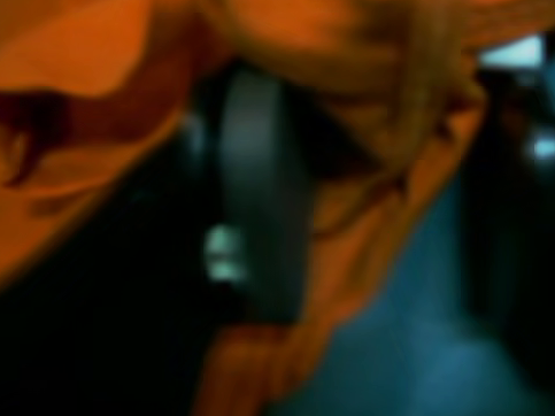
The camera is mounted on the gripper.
Report the depth value at the spot at pixel x=398, y=143. I need it in centimeters. Number only. -> 9.6
Tell me which of the spot at pixel x=268, y=136 and the spot at pixel x=463, y=402 sits nearer to the lens. -> spot at pixel x=268, y=136
Calculate the distance from the spot at pixel x=268, y=136 to the spot at pixel x=463, y=402. I need it in centimeters. Number only. -> 5.9
How far is the spot at pixel x=247, y=122 from me, looking through this camera in centimeters? Number only. -> 8.7
Where along the depth axis is the spot at pixel x=253, y=257, counting from the camera in centimeters? Number only. -> 9.2
Looking at this photo, what's the depth of the spot at pixel x=440, y=249 in centimeters? Number only. -> 10.3
